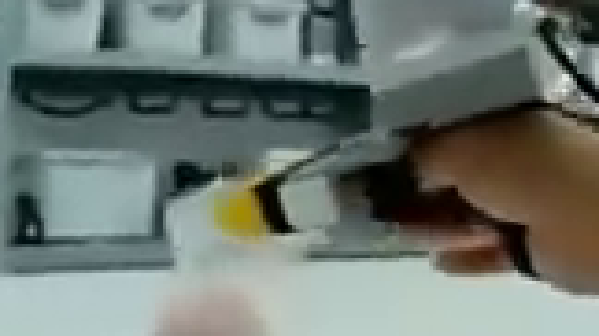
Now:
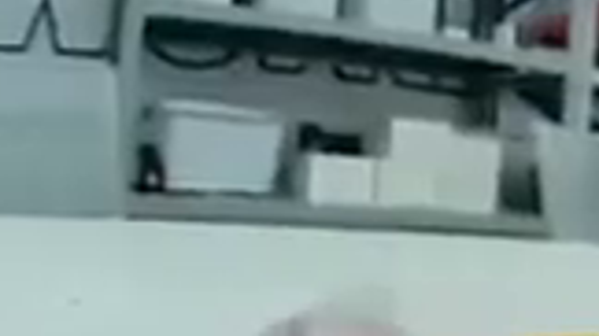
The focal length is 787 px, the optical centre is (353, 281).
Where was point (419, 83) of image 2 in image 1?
[290, 112]
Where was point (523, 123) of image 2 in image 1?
hidden
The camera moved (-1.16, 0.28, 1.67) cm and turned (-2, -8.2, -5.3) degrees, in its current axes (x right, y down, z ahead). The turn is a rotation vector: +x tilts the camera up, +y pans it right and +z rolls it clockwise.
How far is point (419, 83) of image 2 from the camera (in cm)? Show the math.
Match in image 1: (290, 112)
Lens distortion: small
Corrected for the turn = (290, 112) rotated by (2, 8.2, 5.3) degrees = (420, 83)
Parallax in x = 420 - 419 = 1 px, too small to triangulate
Depth ≈ 315.6 cm
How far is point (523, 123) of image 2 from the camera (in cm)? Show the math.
Match in image 1: hidden, so can't triangulate
Depth ≈ 316.9 cm
